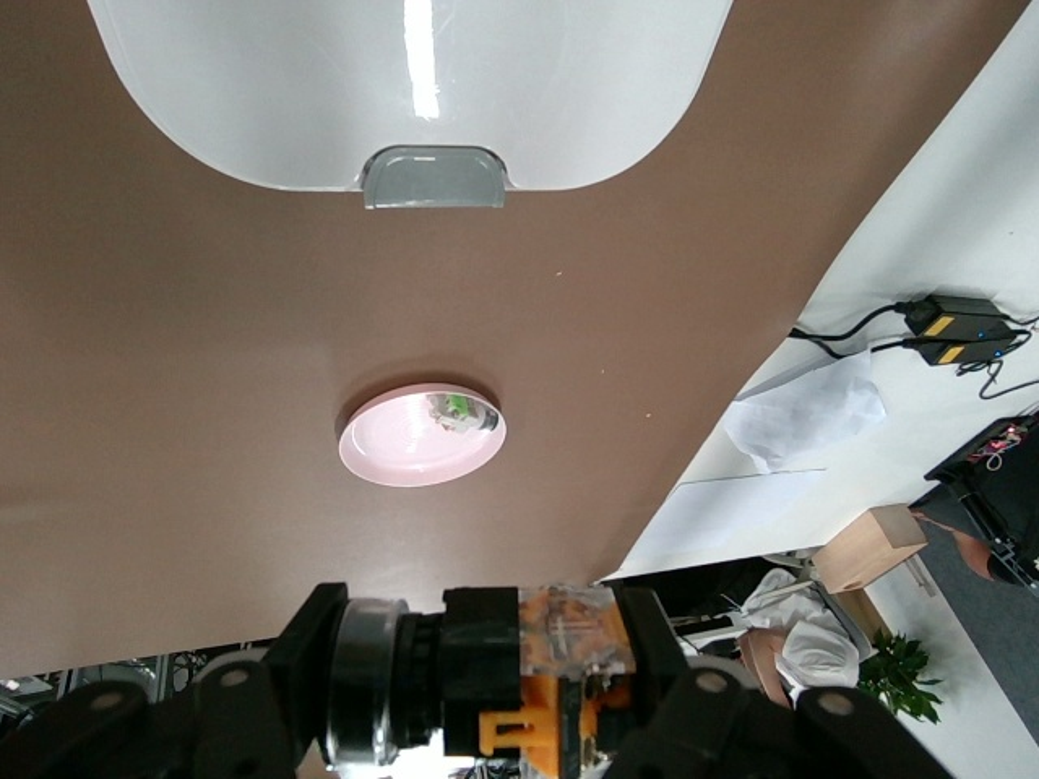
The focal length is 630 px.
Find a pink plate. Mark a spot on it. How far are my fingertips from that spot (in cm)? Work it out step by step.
Where the fingertips would meet: at (485, 634), depth ≈ 16.4 cm
Pink plate: at (424, 434), depth ≈ 69.6 cm
Ahead = object depth − fingertip depth = 69.6 − 16.4 = 53.2 cm
Right of the fingertips ≈ -10.0 cm
Down from the fingertips ≈ -2.1 cm
Distance = √(ahead² + right² + down²) = √(53.2² + (-10.0)² + (-2.1)²) = 54.2 cm
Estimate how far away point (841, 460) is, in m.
1.052
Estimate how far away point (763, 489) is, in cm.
108.2
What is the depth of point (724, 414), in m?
0.837
